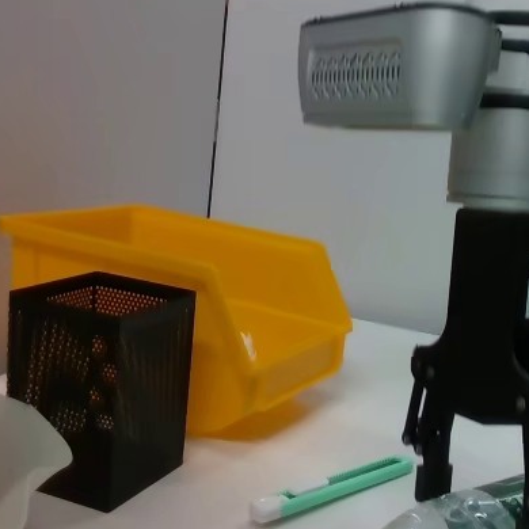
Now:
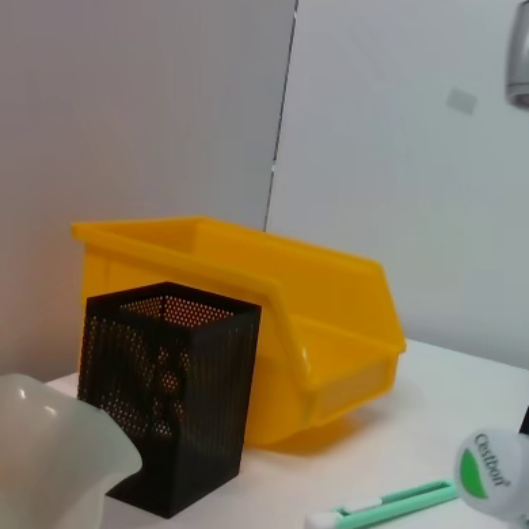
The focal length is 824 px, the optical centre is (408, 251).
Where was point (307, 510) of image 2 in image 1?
[252, 495]
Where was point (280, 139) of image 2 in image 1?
[217, 122]
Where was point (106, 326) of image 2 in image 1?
[29, 319]
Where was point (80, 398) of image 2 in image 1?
[10, 394]
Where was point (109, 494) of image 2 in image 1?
[40, 490]
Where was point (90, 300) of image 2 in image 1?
[13, 293]
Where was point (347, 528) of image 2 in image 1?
[294, 510]
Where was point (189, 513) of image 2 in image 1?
[130, 506]
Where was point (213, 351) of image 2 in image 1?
[146, 340]
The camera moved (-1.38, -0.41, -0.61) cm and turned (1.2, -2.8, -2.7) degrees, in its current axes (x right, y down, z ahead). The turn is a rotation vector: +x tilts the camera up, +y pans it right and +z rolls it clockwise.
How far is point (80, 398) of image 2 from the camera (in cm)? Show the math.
Match in image 1: (10, 394)
Lens distortion: too large to triangulate
Estimated depth ≈ 47.1 cm
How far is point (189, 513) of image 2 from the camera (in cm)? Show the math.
Match in image 1: (130, 506)
Lens distortion: small
Corrected for the turn = (130, 506) rotated by (-1.2, 2.8, 2.7) degrees = (161, 509)
Disparity in x = 161 - 189 = -28 px
Pixels from centre = 161 - 408 = -247 px
Depth = (focal length * move right - pixels from centre * move ahead) / disparity = (824 * (-1.38) - (-247) * (-0.61)) / (-28) = (-1137.12 - 150.67) / (-28) = -1287.79 / (-28) = 46.0 cm
